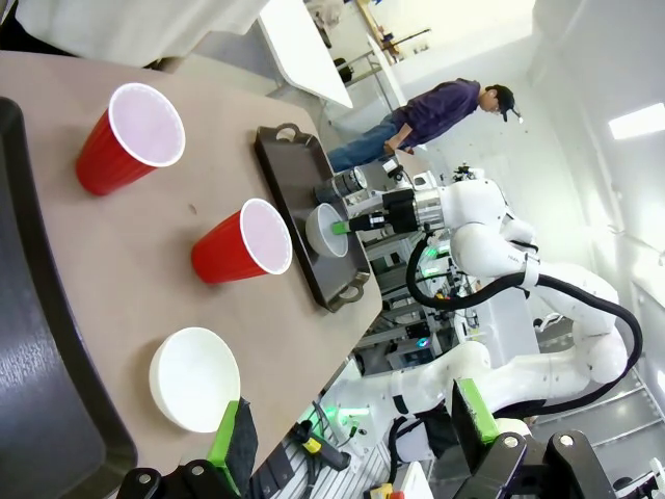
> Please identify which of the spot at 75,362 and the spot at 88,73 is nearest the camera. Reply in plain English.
It looks like the spot at 75,362 is nearer.
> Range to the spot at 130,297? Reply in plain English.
I'd say 39 centimetres.
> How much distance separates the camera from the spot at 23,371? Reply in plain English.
The depth is 24 centimetres.
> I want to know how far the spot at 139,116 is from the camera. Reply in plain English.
About 35 centimetres.
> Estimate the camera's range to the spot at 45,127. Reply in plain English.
It's roughly 33 centimetres from the lens.
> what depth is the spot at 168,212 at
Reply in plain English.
Somewhere near 48 centimetres.
